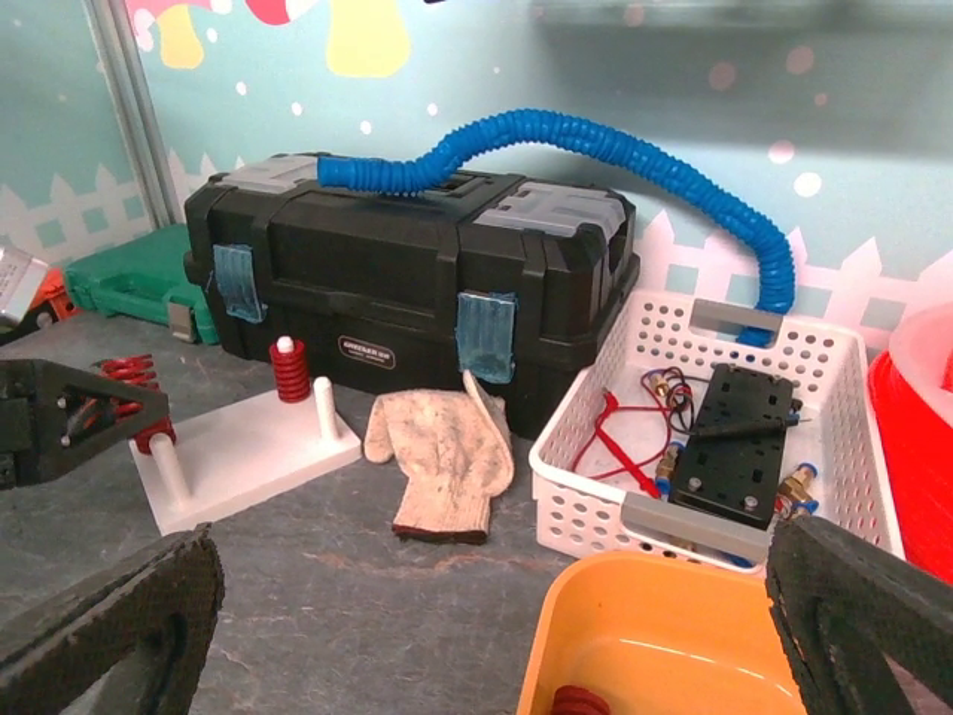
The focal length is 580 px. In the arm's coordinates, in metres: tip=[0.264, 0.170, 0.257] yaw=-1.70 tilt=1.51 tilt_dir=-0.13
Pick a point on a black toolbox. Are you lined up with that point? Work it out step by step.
Black toolbox: pixel (501, 276)
Going straight down, the gripper lands: below the picture
Gap right in the picture ~ 0.016 m
Gap up in the picture ~ 0.327 m
Picture right, in the arm's axes = (cos(yaw), sin(yaw)) = (cos(-1.70), sin(-1.70)) = (-0.129, -0.992)
Picture up, in the arm's axes = (-sin(yaw), cos(yaw)) = (0.992, -0.129)
Move = gap right * picture right + gap up * picture up = 0.016 * (-0.129, -0.992) + 0.327 * (0.992, -0.129) = (0.322, -0.058) m
Target = tip + move = (0.264, 0.170) + (0.322, -0.058) = (0.586, 0.112) m
Length of the move = sqrt(0.322**2 + (-0.058)**2) = 0.327 m
Lined up (within 0.02 m)? 0.327 >= 0.02, so no
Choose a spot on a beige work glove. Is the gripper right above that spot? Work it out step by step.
Beige work glove: pixel (448, 438)
Going straight down, the gripper lands: below the picture
Gap right in the picture ~ -0.021 m
Gap up in the picture ~ 0.278 m
Picture right, in the arm's axes = (cos(yaw), sin(yaw)) = (cos(-1.70), sin(-1.70)) = (-0.129, -0.992)
Picture up, in the arm's axes = (-sin(yaw), cos(yaw)) = (0.992, -0.129)
Move = gap right * picture right + gap up * picture up = -0.021 * (-0.129, -0.992) + 0.278 * (0.992, -0.129) = (0.278, -0.015) m
Target = tip + move = (0.264, 0.170) + (0.278, -0.015) = (0.542, 0.155) m
Length of the move = sqrt(0.278**2 + (-0.015)**2) = 0.278 m
Lined up (within 0.02 m)? 0.278 >= 0.02, so no
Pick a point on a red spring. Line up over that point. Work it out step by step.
Red spring: pixel (292, 380)
Going straight down, the gripper lands: below the picture
Gap right in the picture ~ -0.163 m
Gap up in the picture ~ 0.360 m
Picture right, in the arm's axes = (cos(yaw), sin(yaw)) = (cos(-1.70), sin(-1.70)) = (-0.129, -0.992)
Picture up, in the arm's axes = (-sin(yaw), cos(yaw)) = (0.992, -0.129)
Move = gap right * picture right + gap up * picture up = -0.163 * (-0.129, -0.992) + 0.360 * (0.992, -0.129) = (0.378, 0.115) m
Target = tip + move = (0.264, 0.170) + (0.378, 0.115) = (0.642, 0.285) m
Length of the move = sqrt(0.378**2 + 0.115**2) = 0.395 m
Lined up before moving (within 0.02 m)? 0.395 >= 0.02, so no
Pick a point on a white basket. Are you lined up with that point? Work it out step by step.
White basket: pixel (584, 517)
Going straight down, the gripper lands: below the picture
Gap right in the picture ~ 0.069 m
Gap up in the picture ~ 0.198 m
Picture right, in the arm's axes = (cos(yaw), sin(yaw)) = (cos(-1.70), sin(-1.70)) = (-0.129, -0.992)
Picture up, in the arm's axes = (-sin(yaw), cos(yaw)) = (0.992, -0.129)
Move = gap right * picture right + gap up * picture up = 0.069 * (-0.129, -0.992) + 0.198 * (0.992, -0.129) = (0.188, -0.094) m
Target = tip + move = (0.264, 0.170) + (0.188, -0.094) = (0.452, 0.076) m
Length of the move = sqrt(0.188**2 + (-0.094)**2) = 0.210 m
Lined up (within 0.02 m)? 0.210 >= 0.02, so no
